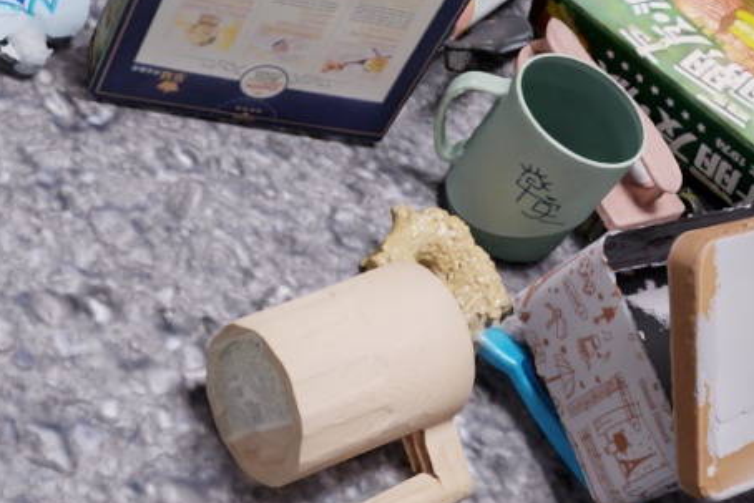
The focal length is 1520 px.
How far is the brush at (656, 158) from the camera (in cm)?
95.8
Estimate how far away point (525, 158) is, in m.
0.843
